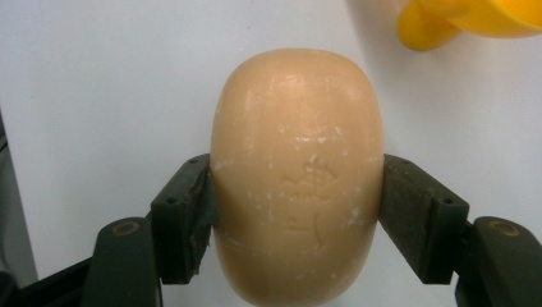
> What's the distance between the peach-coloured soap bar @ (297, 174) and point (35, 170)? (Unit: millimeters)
Roughly 151 mm
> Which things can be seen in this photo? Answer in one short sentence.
A peach-coloured bar of soap, two dark gripper fingers, part of a shiny yellow object and a white surface are in view.
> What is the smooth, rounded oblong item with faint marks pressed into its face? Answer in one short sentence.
It looks like a bar of soap.
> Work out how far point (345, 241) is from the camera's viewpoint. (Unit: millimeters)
Roughly 83 mm
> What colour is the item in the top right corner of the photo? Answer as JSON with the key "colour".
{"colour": "yellow"}
